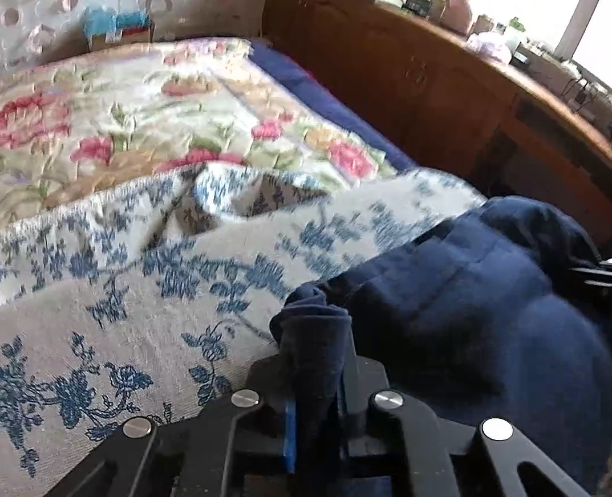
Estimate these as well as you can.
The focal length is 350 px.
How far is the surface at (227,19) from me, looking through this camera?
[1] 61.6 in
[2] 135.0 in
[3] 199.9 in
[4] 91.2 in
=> [1]
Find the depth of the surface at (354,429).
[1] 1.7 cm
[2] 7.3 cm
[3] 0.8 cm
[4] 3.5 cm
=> [2]
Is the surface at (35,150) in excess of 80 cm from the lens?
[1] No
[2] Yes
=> [1]
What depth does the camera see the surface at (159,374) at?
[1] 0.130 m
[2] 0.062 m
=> [1]
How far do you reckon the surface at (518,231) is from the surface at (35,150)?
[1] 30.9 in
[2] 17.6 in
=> [1]
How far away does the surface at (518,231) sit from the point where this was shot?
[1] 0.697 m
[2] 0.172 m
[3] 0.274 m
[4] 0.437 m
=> [2]
